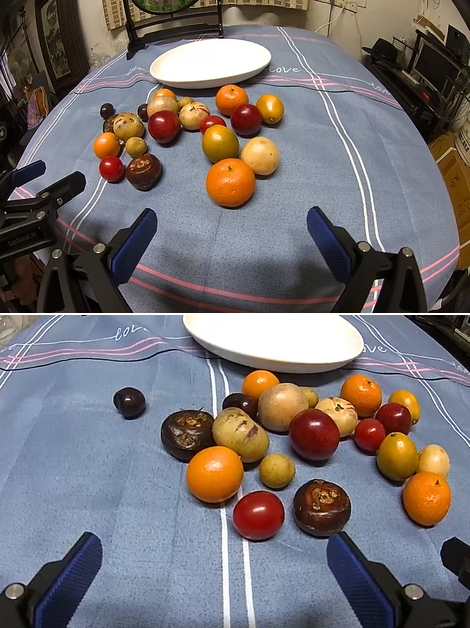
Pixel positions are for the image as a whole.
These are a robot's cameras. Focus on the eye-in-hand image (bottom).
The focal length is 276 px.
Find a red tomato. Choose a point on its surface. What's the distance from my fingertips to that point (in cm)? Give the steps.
Where the fingertips would meet: pixel (212, 526), depth: about 13.1 cm
Red tomato: pixel (258, 514), depth: about 16.0 cm
Ahead = object depth - fingertip depth = 16.0 - 13.1 = 2.9 cm
Right of the fingertips: about 2.7 cm
Down from the fingertips: about 0.1 cm
Straight-line distance = sqrt(ahead^2 + right^2 + down^2) = sqrt(2.9^2 + 2.7^2 + 0.1^2) = 4.0 cm
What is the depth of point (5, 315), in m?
1.01
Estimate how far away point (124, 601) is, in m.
0.14
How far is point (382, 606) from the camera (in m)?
0.06
